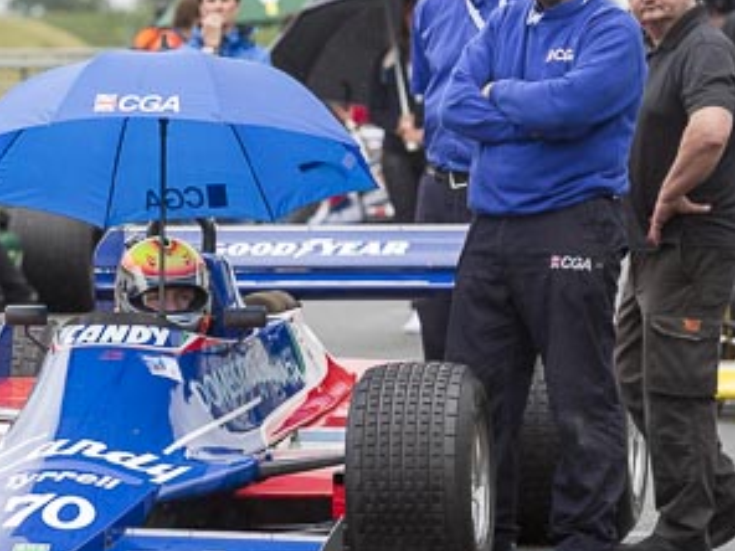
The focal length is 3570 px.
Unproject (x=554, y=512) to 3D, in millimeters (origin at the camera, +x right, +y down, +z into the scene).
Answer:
(577, 732, 11070)

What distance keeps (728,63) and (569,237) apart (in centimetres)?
115

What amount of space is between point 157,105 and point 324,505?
135 cm

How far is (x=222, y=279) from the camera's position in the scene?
1153 centimetres

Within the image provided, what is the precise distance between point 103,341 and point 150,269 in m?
0.44

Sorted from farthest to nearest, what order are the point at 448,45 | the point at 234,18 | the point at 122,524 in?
the point at 234,18, the point at 448,45, the point at 122,524

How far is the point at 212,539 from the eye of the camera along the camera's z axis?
33.7 ft

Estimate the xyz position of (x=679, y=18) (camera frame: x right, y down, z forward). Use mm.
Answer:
(1015, -838, 11764)

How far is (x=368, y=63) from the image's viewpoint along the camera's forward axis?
2008 centimetres

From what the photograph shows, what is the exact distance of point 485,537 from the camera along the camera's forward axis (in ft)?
35.5

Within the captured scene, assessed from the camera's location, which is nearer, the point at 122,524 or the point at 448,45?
the point at 122,524

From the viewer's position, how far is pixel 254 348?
1162 centimetres

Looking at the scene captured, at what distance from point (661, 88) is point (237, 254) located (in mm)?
1847

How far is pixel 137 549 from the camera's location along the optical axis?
403 inches

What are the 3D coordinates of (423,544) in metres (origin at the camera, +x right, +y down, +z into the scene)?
(0.16, 0.78, 10.34)

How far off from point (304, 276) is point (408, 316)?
36.8 feet

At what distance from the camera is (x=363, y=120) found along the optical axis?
74.1 feet

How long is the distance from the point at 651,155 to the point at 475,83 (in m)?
1.00

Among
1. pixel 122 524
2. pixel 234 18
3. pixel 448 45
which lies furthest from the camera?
pixel 234 18

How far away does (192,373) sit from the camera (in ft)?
36.2

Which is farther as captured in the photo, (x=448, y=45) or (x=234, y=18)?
(x=234, y=18)

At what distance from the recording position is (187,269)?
37.4 ft
